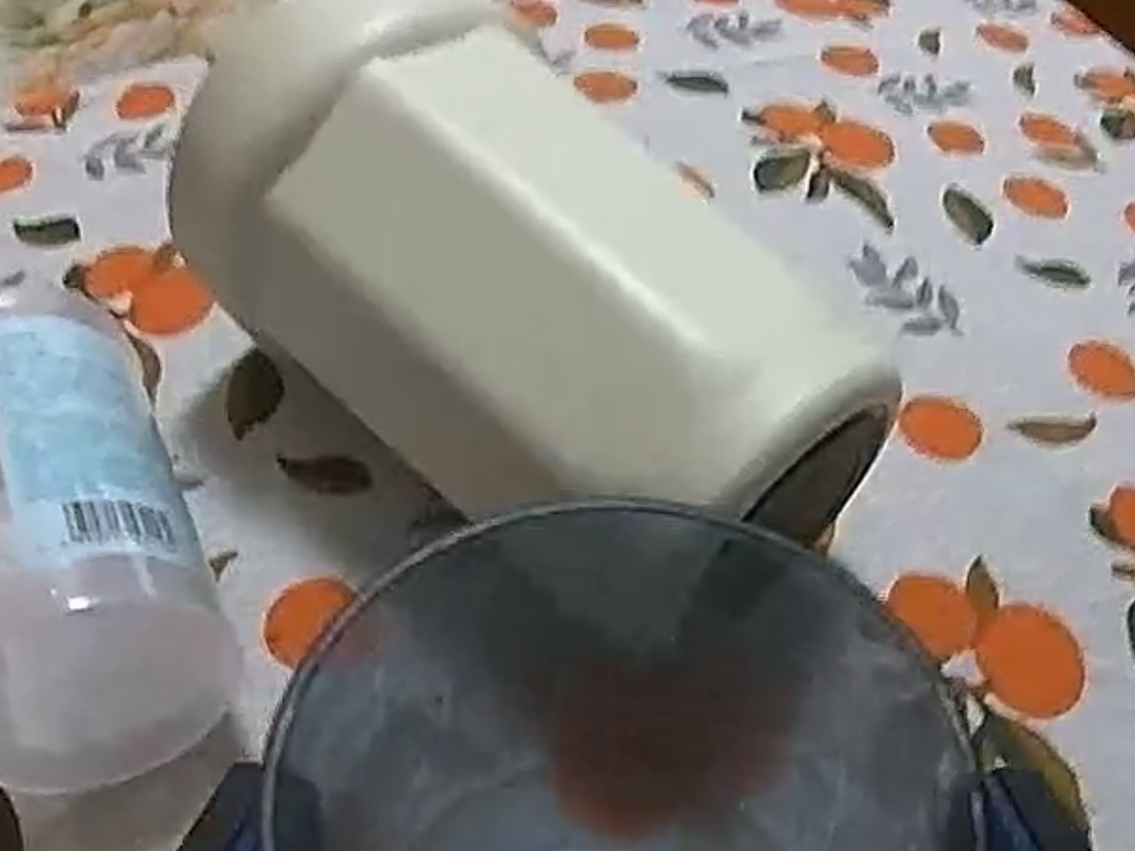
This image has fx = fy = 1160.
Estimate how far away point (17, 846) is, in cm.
18.4
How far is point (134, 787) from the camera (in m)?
0.195
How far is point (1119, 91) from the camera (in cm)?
38.6
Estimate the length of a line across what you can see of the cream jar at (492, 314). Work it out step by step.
Physical size ≈ 7.3 cm
Edge pixels: (385, 447), (635, 139)
Size in pixels = √((635 - 385)² + (447 - 139)²) = 397 px
